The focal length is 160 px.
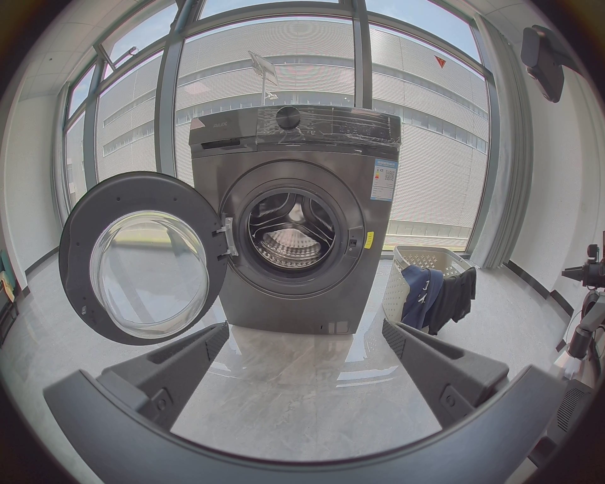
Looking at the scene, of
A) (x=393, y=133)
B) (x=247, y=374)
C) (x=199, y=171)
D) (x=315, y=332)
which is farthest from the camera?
(x=315, y=332)

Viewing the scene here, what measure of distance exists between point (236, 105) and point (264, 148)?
975 millimetres

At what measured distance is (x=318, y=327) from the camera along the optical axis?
64.5 centimetres

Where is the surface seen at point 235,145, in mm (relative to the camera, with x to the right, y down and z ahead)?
(-174, -253, 375)

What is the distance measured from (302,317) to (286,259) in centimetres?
24.0

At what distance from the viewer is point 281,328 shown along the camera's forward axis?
0.66m

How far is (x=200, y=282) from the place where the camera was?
0.35 meters

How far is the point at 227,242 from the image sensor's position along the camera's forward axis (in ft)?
1.66

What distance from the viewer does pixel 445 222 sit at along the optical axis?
1253mm

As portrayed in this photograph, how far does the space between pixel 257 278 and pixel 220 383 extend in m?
0.44

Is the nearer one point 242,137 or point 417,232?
point 242,137

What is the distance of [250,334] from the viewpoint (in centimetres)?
66.8

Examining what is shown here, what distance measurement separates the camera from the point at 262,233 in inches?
23.77

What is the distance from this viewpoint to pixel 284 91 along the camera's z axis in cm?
86.2

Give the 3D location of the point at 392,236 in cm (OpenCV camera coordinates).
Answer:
(79.0, -5.0, 132.9)

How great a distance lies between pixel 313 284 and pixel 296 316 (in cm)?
17.5

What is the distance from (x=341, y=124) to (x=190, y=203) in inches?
16.35

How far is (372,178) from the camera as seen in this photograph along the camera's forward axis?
395 millimetres

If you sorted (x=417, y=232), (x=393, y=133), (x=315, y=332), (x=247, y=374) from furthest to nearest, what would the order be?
(x=417, y=232)
(x=315, y=332)
(x=247, y=374)
(x=393, y=133)

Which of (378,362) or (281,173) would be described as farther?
(378,362)

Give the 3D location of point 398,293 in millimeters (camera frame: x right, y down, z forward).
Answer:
(432, 233, 653)

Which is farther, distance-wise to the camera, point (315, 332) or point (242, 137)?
point (315, 332)

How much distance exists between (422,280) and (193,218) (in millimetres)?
750
